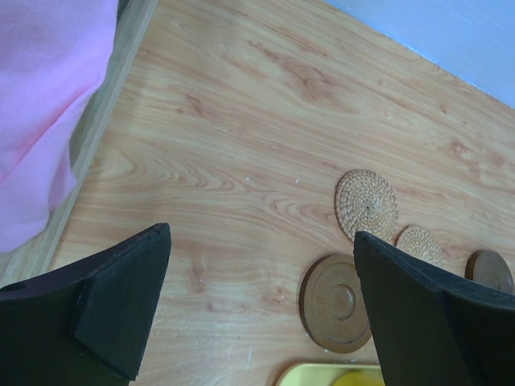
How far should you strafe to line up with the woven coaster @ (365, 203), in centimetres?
13 centimetres to the right to line up with the woven coaster @ (365, 203).

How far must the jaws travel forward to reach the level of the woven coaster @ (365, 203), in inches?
7 inches or so.

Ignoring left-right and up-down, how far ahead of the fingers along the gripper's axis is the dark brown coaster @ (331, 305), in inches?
2 inches ahead.

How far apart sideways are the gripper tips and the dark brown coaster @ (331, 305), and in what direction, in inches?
Roughly 3 inches to the right.

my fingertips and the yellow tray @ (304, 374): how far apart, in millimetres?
Distance is 249 millimetres.

